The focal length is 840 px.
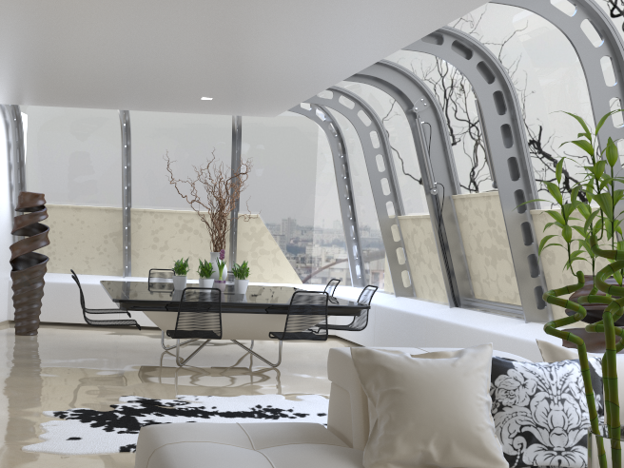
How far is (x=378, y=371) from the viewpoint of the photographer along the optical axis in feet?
11.4

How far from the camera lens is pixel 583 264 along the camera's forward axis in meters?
7.00

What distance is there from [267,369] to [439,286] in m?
2.35

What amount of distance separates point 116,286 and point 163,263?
3.00 m

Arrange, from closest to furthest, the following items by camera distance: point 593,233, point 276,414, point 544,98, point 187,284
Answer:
point 593,233, point 276,414, point 544,98, point 187,284

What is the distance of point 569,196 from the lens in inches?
279

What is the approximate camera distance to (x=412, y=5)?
548 centimetres

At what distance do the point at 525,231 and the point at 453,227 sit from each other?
138cm

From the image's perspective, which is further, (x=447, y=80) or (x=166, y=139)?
(x=166, y=139)

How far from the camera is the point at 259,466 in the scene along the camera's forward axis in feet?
10.7

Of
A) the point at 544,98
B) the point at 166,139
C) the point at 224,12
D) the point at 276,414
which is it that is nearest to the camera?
the point at 224,12

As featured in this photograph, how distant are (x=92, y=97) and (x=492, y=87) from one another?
15.3 feet

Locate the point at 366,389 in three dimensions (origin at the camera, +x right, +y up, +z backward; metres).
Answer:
(0.23, -0.65, -3.50)

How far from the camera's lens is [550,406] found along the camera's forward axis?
3.43m

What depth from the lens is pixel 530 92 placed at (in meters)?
7.26

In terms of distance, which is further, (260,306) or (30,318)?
(30,318)

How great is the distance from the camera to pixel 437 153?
8943 millimetres

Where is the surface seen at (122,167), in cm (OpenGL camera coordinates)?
(-263, 92, -1167)

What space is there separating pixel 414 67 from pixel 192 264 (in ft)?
16.8

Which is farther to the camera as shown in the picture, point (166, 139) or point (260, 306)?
point (166, 139)

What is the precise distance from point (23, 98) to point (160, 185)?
2.59 metres

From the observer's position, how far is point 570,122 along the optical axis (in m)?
6.83

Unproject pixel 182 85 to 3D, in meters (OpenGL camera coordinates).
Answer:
(-1.33, 1.52, -8.67)
